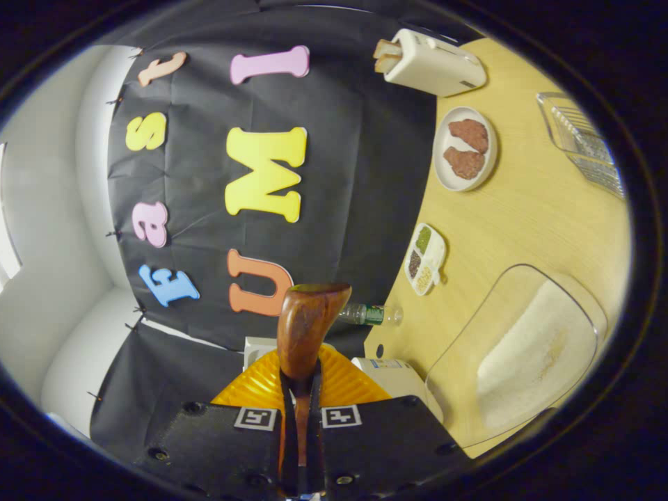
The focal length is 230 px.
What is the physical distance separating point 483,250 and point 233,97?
2.915 ft

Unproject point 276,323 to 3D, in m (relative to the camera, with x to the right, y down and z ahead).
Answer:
(-0.249, 0.373, 0.935)

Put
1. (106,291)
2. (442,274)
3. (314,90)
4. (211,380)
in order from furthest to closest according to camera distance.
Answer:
(106,291)
(211,380)
(314,90)
(442,274)

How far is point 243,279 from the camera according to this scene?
0.879 m

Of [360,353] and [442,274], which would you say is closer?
[442,274]

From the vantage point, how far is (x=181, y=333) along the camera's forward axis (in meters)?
0.954

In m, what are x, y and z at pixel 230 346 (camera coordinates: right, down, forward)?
(-0.509, 0.562, 0.958)

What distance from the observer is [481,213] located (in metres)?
0.343

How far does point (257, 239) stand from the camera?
2.682ft

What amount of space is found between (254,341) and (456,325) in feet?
1.356

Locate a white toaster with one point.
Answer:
[431, 62]

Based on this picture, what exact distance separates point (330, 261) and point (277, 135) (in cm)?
55.4

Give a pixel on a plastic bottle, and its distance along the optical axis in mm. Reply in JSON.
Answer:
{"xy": [367, 314], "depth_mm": 587}

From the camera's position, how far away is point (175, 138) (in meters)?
0.625

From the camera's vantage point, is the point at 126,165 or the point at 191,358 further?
the point at 191,358

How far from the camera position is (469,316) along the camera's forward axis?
12.94 inches

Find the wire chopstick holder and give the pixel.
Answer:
(584, 142)

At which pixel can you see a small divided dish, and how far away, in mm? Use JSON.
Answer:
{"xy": [424, 258], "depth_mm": 542}

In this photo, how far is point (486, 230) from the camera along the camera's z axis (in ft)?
1.077

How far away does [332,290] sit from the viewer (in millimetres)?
96

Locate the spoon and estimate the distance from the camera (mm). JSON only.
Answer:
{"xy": [307, 327], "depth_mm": 91}

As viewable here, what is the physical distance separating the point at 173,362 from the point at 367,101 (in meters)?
1.712
